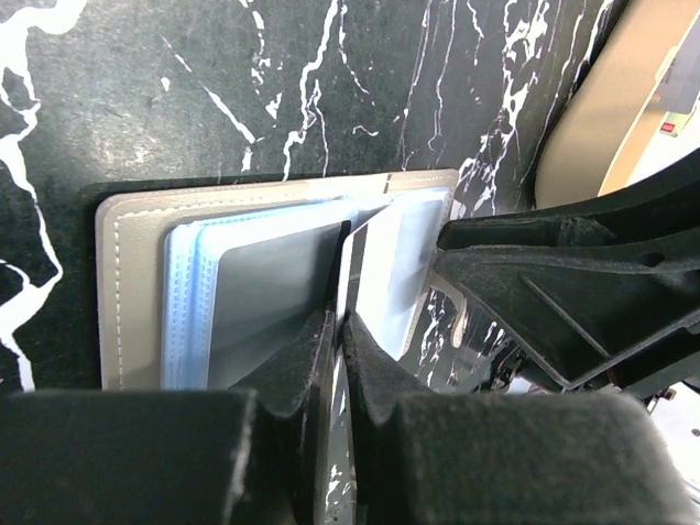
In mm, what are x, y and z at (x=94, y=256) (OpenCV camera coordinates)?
(-55, -1, 91)

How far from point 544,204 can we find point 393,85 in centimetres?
19.9

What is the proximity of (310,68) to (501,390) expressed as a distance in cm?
42.7

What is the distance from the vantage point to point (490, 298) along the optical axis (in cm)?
19.0

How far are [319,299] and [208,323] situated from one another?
4.5 centimetres

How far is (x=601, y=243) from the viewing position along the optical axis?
19.9 cm

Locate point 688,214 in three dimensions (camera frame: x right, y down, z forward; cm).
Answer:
(14.4, -2.1, 18.4)

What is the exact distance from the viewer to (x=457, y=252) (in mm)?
187

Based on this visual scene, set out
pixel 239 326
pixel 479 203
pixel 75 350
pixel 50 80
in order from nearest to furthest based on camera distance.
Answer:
1. pixel 50 80
2. pixel 75 350
3. pixel 239 326
4. pixel 479 203

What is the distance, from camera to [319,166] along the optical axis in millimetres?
133

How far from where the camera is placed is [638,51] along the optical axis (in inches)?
10.57

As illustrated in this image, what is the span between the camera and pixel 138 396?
34mm

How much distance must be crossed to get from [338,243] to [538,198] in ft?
0.688

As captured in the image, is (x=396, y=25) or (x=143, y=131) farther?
(x=396, y=25)

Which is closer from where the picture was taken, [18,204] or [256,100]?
[18,204]

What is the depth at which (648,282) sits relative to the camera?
6.54 inches

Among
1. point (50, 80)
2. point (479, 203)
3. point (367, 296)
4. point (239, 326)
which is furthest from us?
point (479, 203)

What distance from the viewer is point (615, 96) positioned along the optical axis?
0.866 feet

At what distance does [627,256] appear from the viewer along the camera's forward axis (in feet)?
0.528

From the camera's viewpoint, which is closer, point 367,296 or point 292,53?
point 292,53

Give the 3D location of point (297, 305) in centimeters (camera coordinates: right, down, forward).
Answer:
(-1.7, 1.4, 14.0)

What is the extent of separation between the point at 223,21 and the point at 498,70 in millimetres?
143
